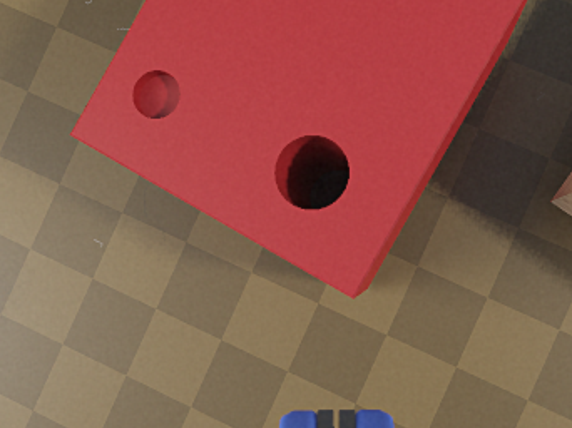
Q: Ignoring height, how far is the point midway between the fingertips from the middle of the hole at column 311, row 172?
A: 4.4 cm
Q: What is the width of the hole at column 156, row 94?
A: 1.1 cm
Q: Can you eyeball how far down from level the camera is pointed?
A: 80°
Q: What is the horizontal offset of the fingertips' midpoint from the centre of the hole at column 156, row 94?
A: 7.7 cm
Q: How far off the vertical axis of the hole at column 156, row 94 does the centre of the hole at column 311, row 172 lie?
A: 4.0 cm
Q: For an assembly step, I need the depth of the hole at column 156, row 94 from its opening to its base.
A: 0.4 cm
